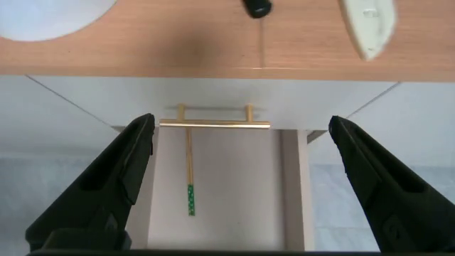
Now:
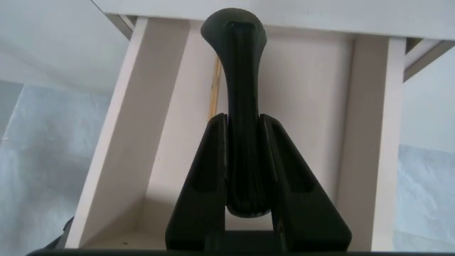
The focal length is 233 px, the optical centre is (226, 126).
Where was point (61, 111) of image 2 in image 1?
[24, 179]
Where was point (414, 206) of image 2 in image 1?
[345, 205]
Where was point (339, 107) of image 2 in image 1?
[279, 156]
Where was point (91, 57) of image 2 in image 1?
[80, 144]
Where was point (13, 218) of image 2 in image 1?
out of view
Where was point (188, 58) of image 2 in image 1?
[163, 131]
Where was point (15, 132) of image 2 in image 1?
out of view
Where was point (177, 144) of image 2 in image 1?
[165, 202]
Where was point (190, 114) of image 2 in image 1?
[172, 176]
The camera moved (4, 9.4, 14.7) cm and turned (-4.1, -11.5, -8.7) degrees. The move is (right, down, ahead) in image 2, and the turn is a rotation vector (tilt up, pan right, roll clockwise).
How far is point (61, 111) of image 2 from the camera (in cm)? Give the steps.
Same point in image 1: (24, 179)
Lens distortion: small
Without the rotation = (24, 179) rotated by (4.1, 11.5, 8.7) degrees = (92, 132)
Shift in x = 92 - 61 = 31 px
Pixels from centre = 92 - 226 = -134 px
Depth = (focal length * move right - pixels from centre * move ahead) / shift = (233 * 4 - (-134) * 14.7) / 31 = (932 - (-1969.8)) / 31 = 2901.8 / 31 = 93.6 cm
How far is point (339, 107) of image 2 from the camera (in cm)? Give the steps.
Same point in image 1: (279, 156)
Lens distortion: small
Without the rotation = (279, 156) rotated by (4.1, 11.5, 8.7) degrees = (326, 152)
Shift in y = 152 - 107 = 45 px
Pixels from centre = 152 - 126 = 26 px
Depth = (focal length * move down - pixels from centre * move ahead) / shift = (233 * 9.4 - 26 * 14.7) / 45 = (2190.2 - 382.2) / 45 = 1808 / 45 = 40.2 cm
